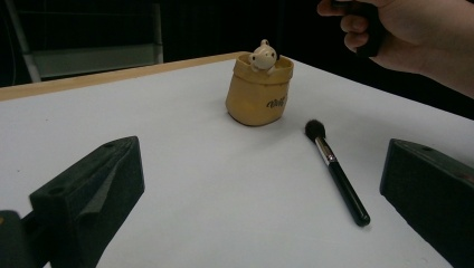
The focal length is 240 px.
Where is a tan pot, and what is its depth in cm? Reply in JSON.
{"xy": [257, 95], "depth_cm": 29.8}
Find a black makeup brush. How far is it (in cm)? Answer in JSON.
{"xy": [314, 131], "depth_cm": 30.5}
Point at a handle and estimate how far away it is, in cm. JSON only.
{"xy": [359, 213], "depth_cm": 20.8}
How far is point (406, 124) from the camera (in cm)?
38.7
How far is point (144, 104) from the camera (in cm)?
34.3
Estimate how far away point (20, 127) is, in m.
0.26
